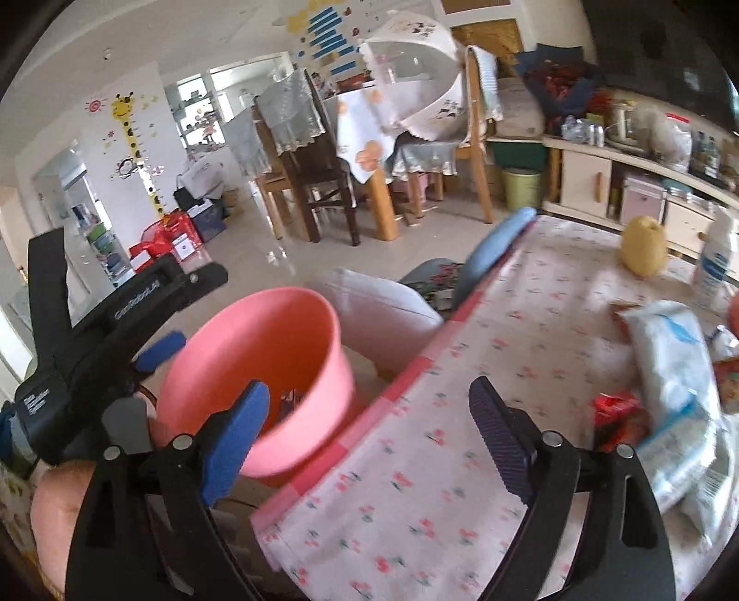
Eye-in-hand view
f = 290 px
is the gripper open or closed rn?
Open, nothing between the jaws
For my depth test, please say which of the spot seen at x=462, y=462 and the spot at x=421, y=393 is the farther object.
spot at x=421, y=393
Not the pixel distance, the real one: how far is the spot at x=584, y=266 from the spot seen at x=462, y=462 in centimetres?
30
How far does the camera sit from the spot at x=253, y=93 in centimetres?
341
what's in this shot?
A gripper in a home living area, over a table with a floral cloth and some packets, with a pink tub beside it and a dining table and chairs in the background.
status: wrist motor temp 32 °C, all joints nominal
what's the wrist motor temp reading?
The wrist motor is at 32 °C.
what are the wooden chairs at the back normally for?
They're for people to sit on, usually at the dining table.
